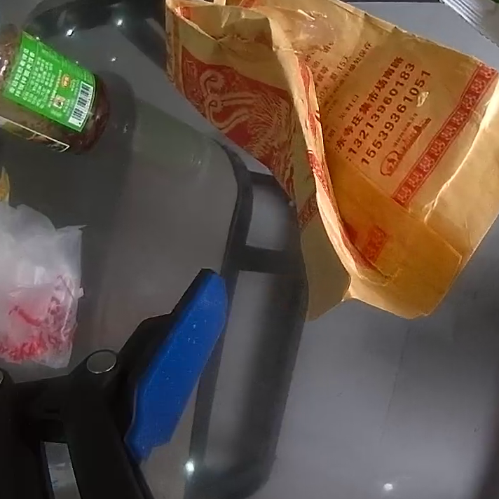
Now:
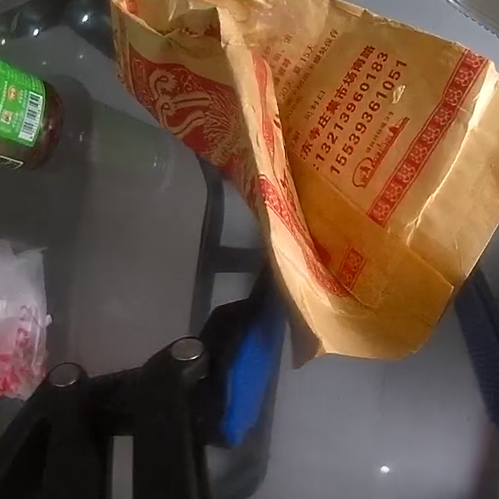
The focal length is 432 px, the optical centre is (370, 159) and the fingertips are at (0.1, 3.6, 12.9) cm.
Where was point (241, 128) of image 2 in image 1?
[283, 123]
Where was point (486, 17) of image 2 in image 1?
[498, 36]
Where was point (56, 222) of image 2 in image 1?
[93, 205]
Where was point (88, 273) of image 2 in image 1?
[122, 254]
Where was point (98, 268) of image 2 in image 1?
[130, 251]
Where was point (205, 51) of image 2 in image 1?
[252, 56]
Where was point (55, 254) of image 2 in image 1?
[92, 233]
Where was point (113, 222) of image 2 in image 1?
[148, 210]
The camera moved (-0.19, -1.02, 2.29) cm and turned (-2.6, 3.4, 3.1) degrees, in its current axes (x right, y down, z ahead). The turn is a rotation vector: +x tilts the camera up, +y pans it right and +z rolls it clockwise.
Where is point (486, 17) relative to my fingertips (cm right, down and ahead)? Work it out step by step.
Same point in image 1: (498, 36)
Lens distortion: large, but it has little effect on this depth
Corrected for the turn = (498, 36) rotated by (2.6, -3.4, -3.1) degrees = (465, 10)
Shift in x = 465 − 486 = -21 px
Pixels from centre = 465 − 370 = 95 px
Depth = (focal length × move right − pixels from centre × move ahead) ÷ shift = (432 × (-0.19) − 95 × 2.29) ÷ (-21) = (-82.08 − 217.55) ÷ (-21) = -299.63 ÷ (-21) = 14.3 cm
Right of the camera ≈ 4.1 cm
Down from the camera ≈ -5.0 cm
From the fingertips = (right, down, depth) − fingertips = (4.1, -5.0, 14.3) − (0.1, 3.6, 12.9) = (4.0, -8.6, 1.4) cm
If I closed now, would that point be between the fingertips? no
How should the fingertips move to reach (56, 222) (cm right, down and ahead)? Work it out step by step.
Same point in image 1: (93, 205)
Lens distortion: too large to triangulate
Depth ≈ 23.8 cm
Right of the camera ≈ -21.7 cm
Down from the camera ≈ 4.3 cm
From the fingertips = (right, down, depth) − fingertips = (-21.7, 4.3, 23.8) − (0.1, 3.6, 12.9) = (-21.8, 0.7, 10.9) cm
If I closed now, would that point be between the fingertips? no
